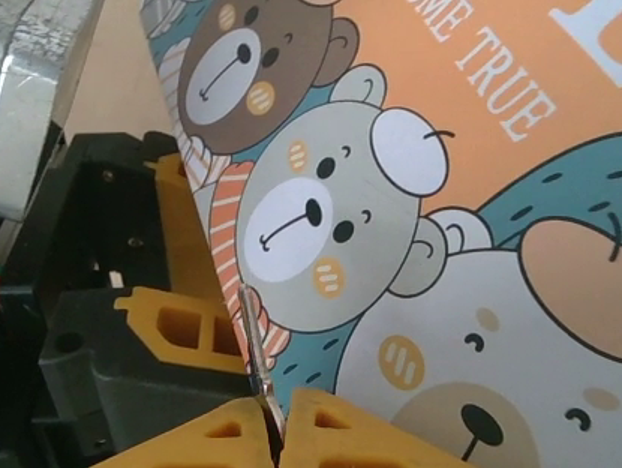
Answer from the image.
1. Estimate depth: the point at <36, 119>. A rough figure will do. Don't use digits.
Ten centimetres
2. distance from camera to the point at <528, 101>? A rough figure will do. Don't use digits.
Nine centimetres
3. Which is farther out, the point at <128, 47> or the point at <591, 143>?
The point at <128, 47>
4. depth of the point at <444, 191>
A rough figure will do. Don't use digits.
Nine centimetres
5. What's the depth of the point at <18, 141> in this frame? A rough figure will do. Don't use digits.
Ten centimetres
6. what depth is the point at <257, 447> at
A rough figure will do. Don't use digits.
Eight centimetres
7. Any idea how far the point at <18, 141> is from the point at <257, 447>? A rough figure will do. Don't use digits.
Seven centimetres
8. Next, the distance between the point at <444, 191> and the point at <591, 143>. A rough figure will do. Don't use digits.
Two centimetres
